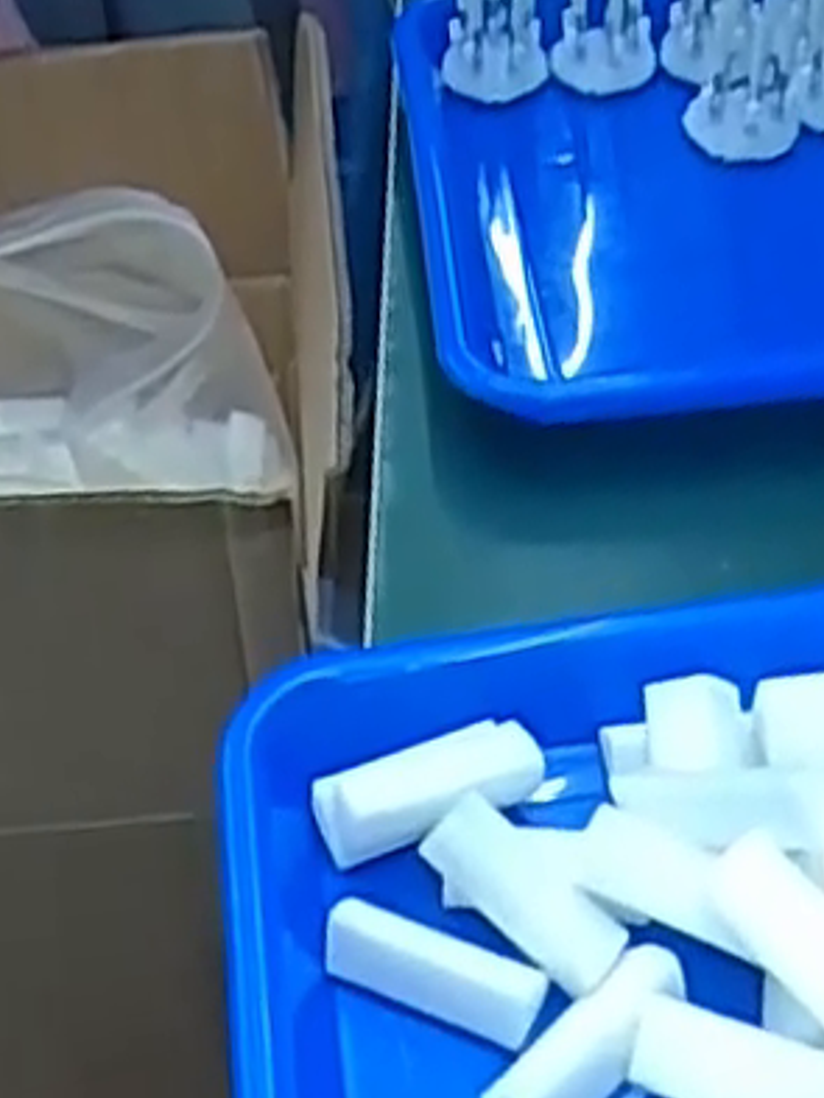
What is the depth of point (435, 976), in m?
0.344
